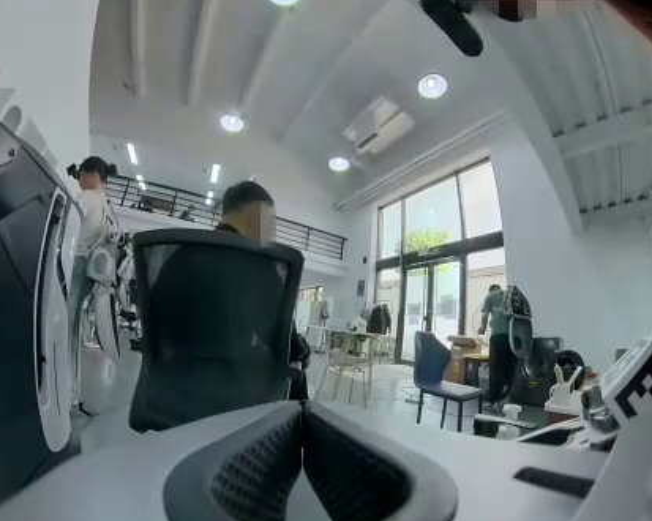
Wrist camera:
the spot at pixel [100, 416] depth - 0.93 m
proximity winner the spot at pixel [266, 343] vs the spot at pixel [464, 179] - The spot at pixel [266, 343]
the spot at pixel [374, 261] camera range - 6.82 m
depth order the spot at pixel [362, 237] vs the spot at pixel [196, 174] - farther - The spot at pixel [362, 237]
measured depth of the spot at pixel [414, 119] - 5.31 m
